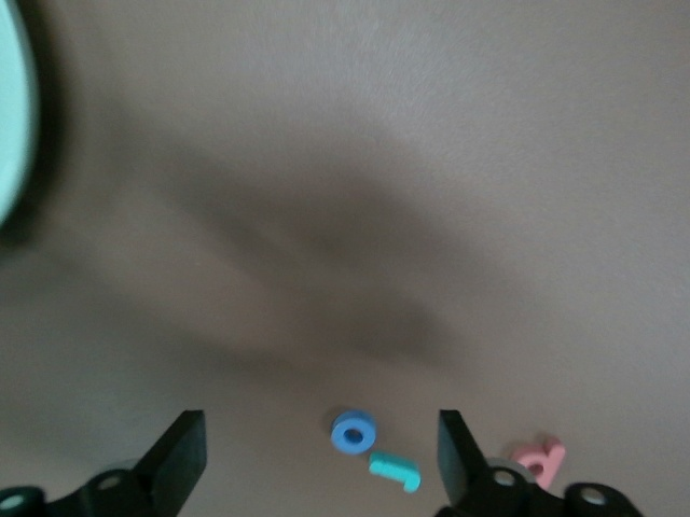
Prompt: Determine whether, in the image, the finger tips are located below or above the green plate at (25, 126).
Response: below

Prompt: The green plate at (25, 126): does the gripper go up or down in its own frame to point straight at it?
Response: up

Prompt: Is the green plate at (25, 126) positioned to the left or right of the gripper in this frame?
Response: left

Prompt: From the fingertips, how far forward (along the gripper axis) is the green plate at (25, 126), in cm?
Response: 1.2 centimeters

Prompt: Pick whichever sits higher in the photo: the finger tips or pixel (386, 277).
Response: pixel (386, 277)

